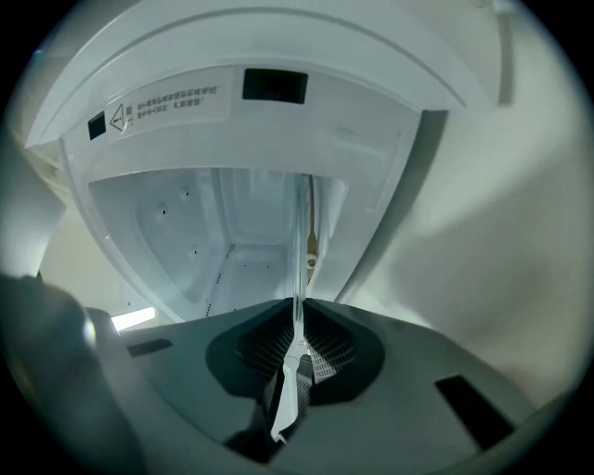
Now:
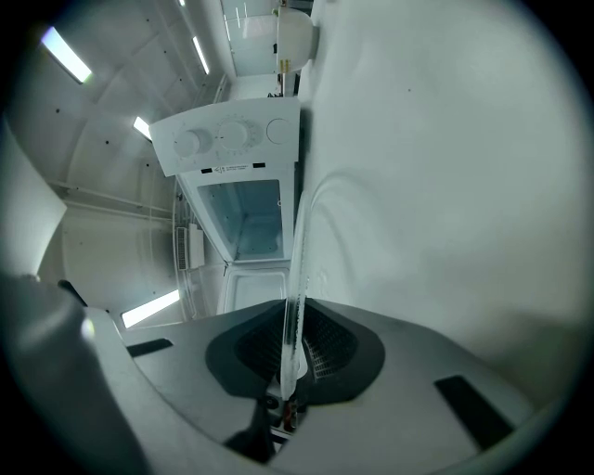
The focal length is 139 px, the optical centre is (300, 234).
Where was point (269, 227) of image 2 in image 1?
[267, 270]
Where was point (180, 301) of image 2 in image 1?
[156, 319]
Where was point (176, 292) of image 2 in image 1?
[152, 309]
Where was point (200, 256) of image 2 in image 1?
hidden
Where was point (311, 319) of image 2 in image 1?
on the gripper
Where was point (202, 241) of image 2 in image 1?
hidden
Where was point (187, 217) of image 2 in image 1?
hidden
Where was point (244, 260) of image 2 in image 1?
hidden
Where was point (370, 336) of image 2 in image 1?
on the gripper
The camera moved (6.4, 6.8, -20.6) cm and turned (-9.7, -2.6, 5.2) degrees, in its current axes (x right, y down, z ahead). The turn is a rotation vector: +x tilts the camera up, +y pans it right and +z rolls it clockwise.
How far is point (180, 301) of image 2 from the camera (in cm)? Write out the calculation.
In image 1: (156, 319)
Lens distortion: too large to triangulate
Estimated depth ≈ 218.9 cm
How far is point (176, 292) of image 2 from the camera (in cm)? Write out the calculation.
In image 1: (152, 309)
Lens distortion: too large to triangulate
Estimated depth ≈ 187.7 cm
